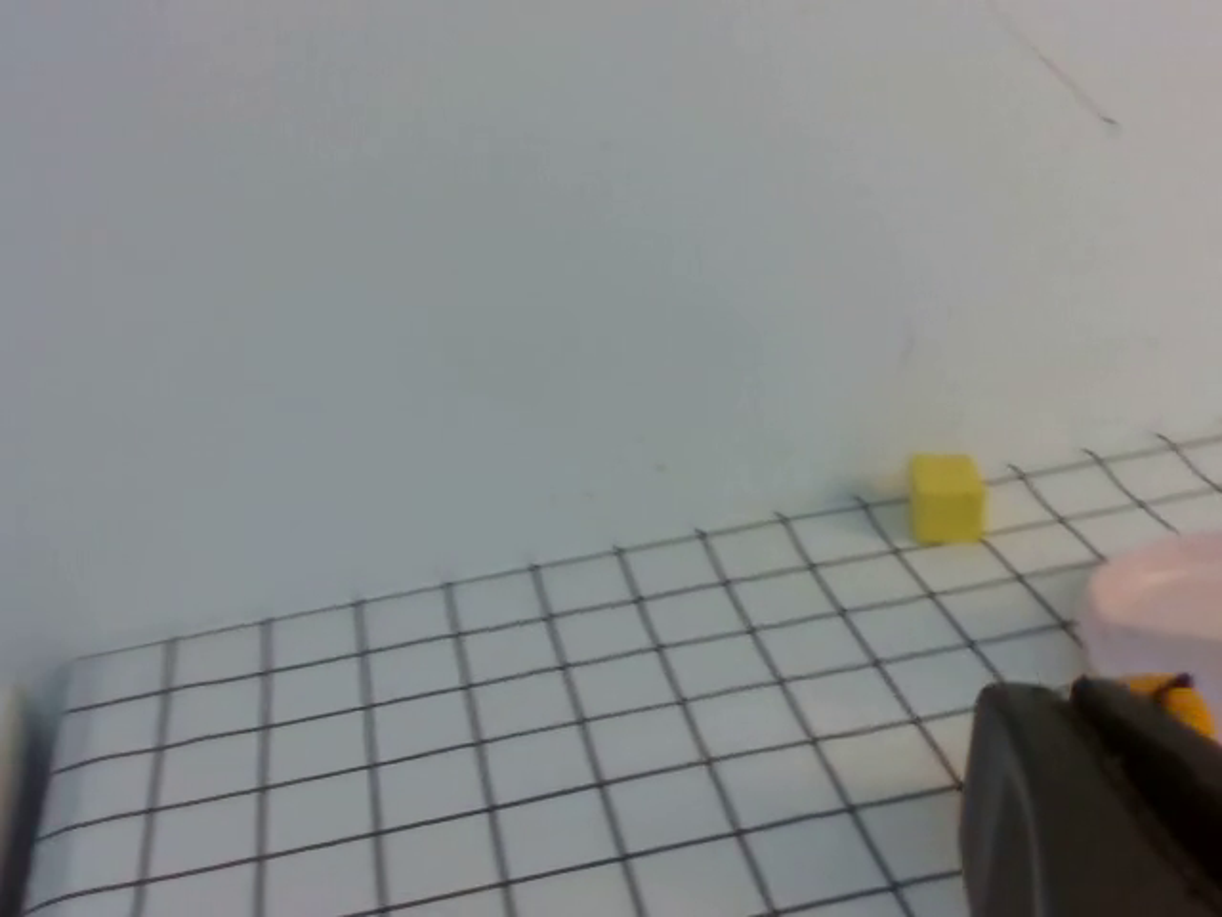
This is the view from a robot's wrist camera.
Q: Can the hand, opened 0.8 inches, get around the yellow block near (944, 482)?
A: no
